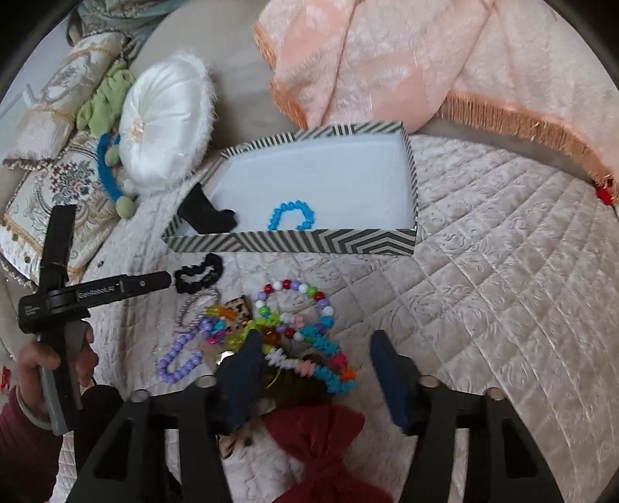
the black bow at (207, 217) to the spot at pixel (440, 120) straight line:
37.9 cm.
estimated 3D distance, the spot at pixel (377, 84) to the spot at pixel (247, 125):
34.2 cm.
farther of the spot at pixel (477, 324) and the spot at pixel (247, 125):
The spot at pixel (247, 125).
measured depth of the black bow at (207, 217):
28.4 cm.
